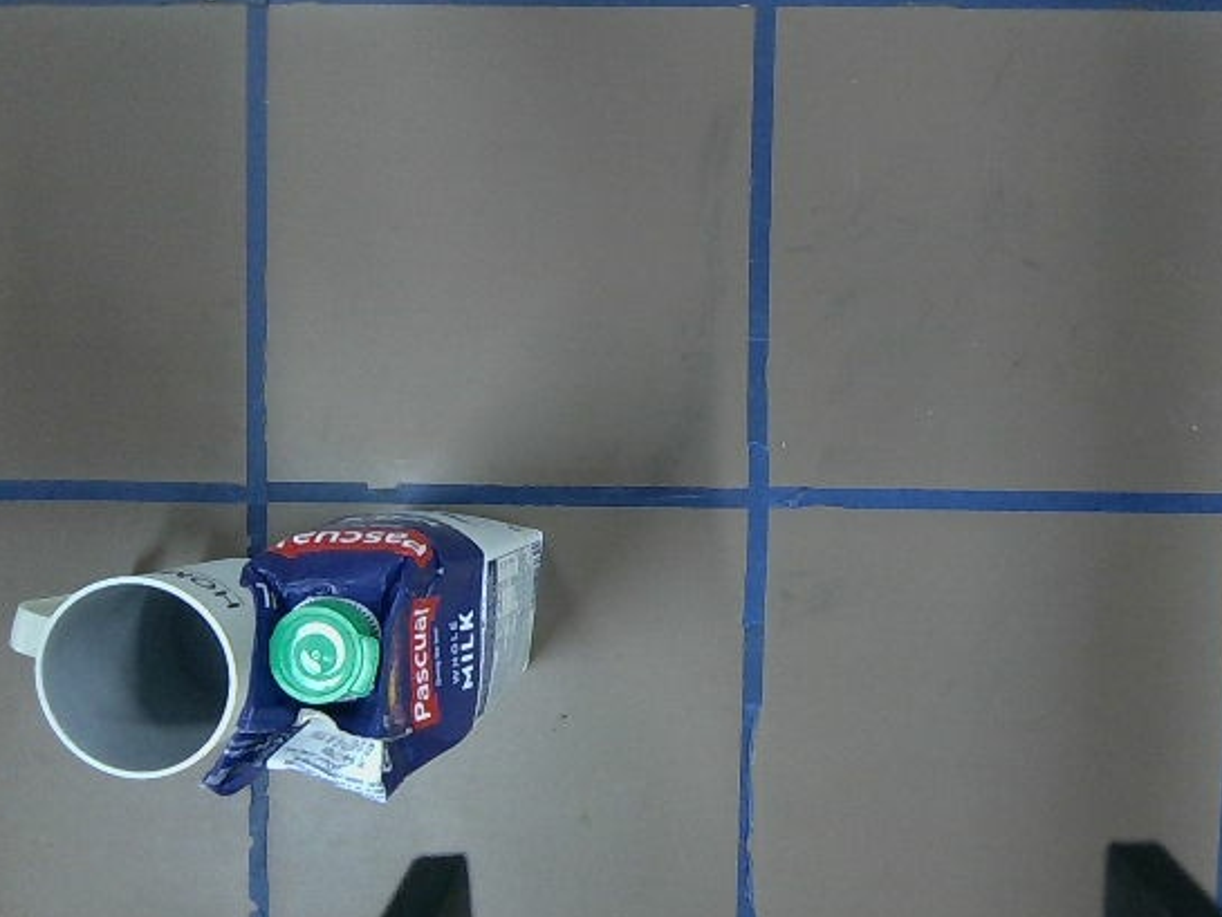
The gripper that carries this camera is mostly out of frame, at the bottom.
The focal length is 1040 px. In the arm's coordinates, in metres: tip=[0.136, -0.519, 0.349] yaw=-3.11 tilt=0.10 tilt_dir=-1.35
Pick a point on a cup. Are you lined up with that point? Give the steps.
Cup: pixel (144, 653)
Going straight down, the gripper lands at: (745, 614)
Offset right in the picture ≈ -0.282 m
Offset up in the picture ≈ -0.010 m
Picture right, in the arm's axes = (cos(yaw), sin(yaw)) = (cos(-3.11), sin(-3.11)) = (-1.000, -0.032)
Picture up, in the arm's axes = (-sin(yaw), cos(yaw)) = (0.032, -1.000)
Move = offset right * picture right + offset up * picture up = -0.282 * (-1.000, -0.032) + (-0.010) * (0.032, -1.000) = (0.282, 0.019) m
New position = tip + move = (0.136, -0.519) + (0.282, 0.019) = (0.418, -0.500) m
Length of the move = sqrt(0.282^2 + 0.019^2) = 0.283 m
Lined up (within 0.02 m)? 0.283 >= 0.02, so no
